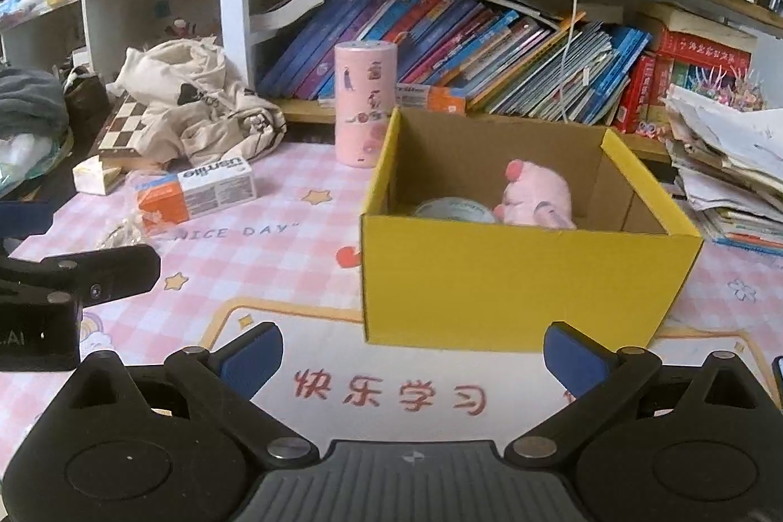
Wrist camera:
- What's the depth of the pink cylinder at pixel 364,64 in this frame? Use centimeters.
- approximately 49 centimeters
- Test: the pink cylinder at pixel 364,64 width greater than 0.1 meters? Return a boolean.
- false
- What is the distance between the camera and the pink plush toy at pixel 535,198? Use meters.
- approximately 0.39 meters
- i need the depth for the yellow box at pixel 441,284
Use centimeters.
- approximately 28 centimeters
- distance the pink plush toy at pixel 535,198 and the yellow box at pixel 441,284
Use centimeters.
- approximately 16 centimeters
